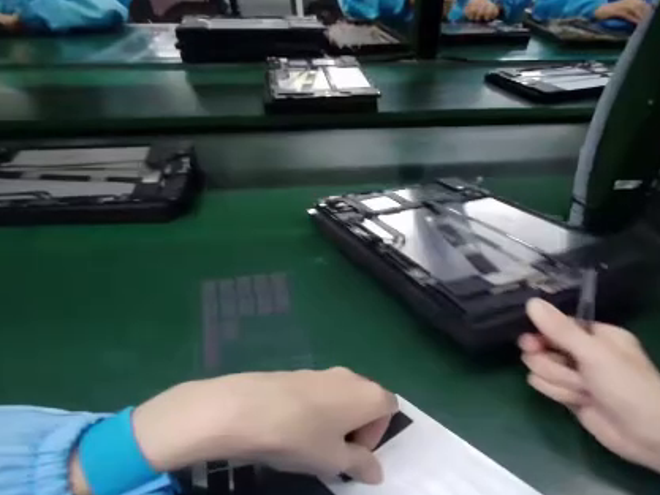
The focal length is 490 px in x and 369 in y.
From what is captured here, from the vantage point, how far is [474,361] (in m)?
0.300

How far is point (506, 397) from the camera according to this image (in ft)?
0.943

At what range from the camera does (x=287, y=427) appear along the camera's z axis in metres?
0.180

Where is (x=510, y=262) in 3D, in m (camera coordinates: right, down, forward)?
(0.120, 0.013, 0.315)

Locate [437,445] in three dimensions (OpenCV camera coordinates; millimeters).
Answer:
(59, 143, 249)

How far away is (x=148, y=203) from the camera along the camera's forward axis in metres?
0.476

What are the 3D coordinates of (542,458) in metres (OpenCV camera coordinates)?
(0.124, 0.162, 0.259)

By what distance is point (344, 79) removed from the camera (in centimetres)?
78.9

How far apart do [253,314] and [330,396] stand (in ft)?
0.541

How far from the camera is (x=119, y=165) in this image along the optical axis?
0.546 metres

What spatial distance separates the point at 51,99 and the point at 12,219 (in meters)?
1.031

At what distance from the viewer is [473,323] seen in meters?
0.263

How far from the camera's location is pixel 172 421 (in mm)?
178

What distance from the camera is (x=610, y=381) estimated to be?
8.80 inches
